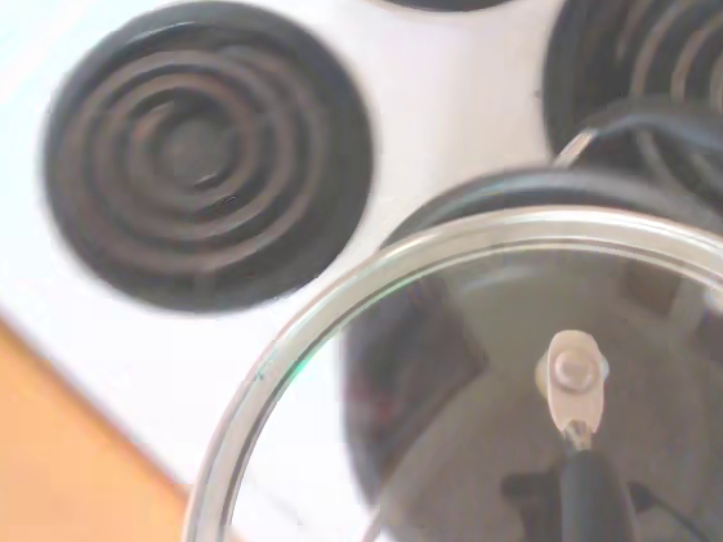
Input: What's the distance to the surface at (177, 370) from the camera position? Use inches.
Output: Its depth is about 16.5 inches.
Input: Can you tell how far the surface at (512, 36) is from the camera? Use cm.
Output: I'd estimate 45.4 centimetres.
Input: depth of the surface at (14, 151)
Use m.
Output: Roughly 0.452 metres from the viewpoint.
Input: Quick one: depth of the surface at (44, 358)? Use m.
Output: 0.423 metres.
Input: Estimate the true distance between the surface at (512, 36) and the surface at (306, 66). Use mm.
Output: Close to 123 millimetres.
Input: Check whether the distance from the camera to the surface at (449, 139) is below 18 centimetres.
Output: no
